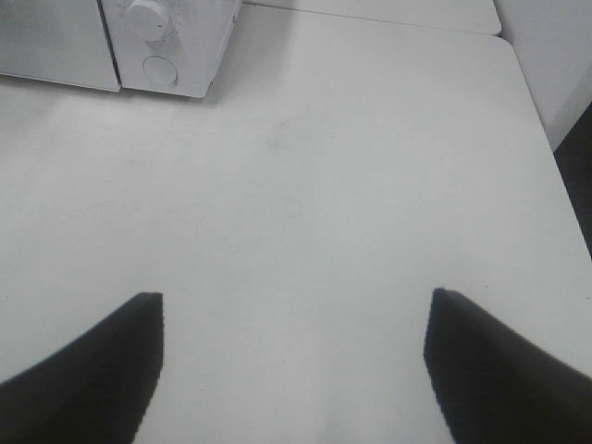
For the slowest grab of the microwave at [149, 45], should the gripper parked at the left or right edge of the picture be used?
Right
Which way must the camera pan, right or left, for the timer knob to leave the frame without ever passing the middle?
Right
